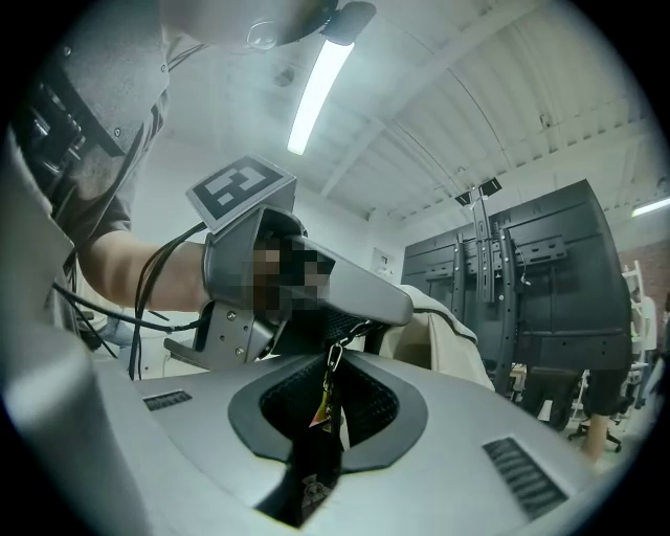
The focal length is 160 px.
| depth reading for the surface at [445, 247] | 870 millimeters |
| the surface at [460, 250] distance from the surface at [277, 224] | 840 millimeters |
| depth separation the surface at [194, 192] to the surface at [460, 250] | 548 millimeters |
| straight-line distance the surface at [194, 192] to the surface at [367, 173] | 2463 millimeters |
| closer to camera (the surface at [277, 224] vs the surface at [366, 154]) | the surface at [277, 224] |
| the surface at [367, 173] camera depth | 2100 millimeters |
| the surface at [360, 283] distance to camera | 112 millimeters |
